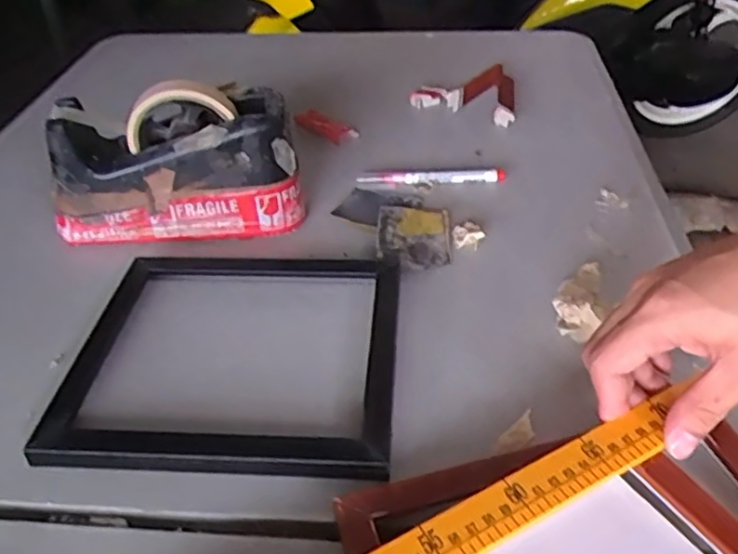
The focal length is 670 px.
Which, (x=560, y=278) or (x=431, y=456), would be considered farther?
(x=560, y=278)

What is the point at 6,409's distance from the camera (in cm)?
43.5

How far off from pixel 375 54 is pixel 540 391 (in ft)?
1.998

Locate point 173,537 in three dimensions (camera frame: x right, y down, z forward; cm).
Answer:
(-10.6, 14.1, 35.9)

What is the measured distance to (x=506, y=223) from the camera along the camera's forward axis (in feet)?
1.872

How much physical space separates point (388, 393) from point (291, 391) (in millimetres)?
67

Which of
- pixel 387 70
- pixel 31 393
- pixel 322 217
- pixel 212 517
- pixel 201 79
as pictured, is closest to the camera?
pixel 212 517

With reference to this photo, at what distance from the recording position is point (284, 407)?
42.5cm

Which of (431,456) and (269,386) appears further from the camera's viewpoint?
(269,386)

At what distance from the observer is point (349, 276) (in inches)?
20.45

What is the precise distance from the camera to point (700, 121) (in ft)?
7.039

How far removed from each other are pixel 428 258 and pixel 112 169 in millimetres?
263

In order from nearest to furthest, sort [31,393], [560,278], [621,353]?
[621,353], [31,393], [560,278]

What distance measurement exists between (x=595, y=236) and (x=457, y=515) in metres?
0.315

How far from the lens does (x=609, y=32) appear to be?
165.4cm

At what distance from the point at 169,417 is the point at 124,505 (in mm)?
59

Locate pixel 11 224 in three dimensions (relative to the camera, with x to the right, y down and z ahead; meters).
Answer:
(-0.299, -0.044, 0.557)

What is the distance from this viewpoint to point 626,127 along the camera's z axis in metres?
0.686

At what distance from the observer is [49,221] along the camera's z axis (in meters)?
0.564

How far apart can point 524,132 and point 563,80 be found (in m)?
0.150

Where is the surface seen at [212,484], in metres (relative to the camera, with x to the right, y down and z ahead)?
(-0.091, 0.121, 0.386)

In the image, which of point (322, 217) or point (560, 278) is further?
point (322, 217)

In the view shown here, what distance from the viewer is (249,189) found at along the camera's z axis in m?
0.542
